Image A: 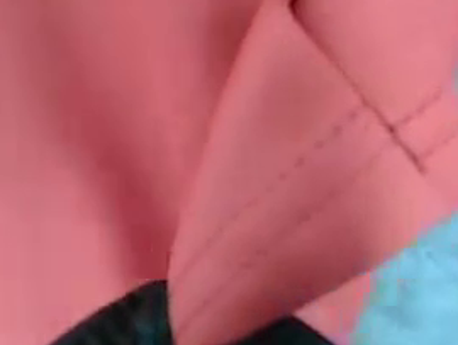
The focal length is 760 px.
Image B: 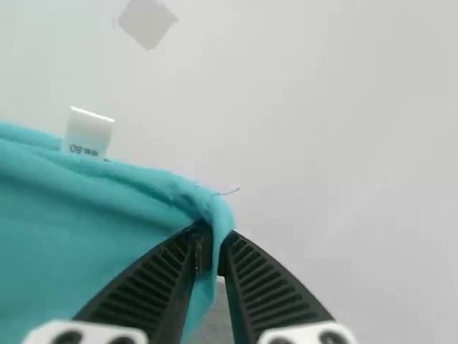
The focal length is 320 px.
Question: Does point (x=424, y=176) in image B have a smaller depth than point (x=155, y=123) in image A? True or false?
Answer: false

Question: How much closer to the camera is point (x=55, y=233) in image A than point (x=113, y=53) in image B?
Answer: 30.6 cm

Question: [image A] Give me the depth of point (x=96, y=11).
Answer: roughly 13.8 cm

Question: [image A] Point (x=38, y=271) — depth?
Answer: roughly 15.2 cm

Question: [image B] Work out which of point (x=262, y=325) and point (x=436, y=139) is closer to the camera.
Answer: point (x=262, y=325)

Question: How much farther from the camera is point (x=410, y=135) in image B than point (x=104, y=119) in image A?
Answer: 37.8 cm

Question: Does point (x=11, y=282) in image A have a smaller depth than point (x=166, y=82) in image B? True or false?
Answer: true

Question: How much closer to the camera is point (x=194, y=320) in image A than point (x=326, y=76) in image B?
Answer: 38.2 cm

